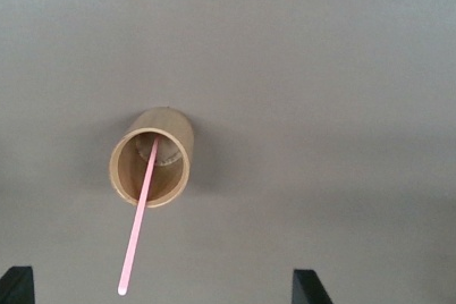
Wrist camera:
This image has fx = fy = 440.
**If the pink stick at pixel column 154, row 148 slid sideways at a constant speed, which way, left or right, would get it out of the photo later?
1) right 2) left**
1

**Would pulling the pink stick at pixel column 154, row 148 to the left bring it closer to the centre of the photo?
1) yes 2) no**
2

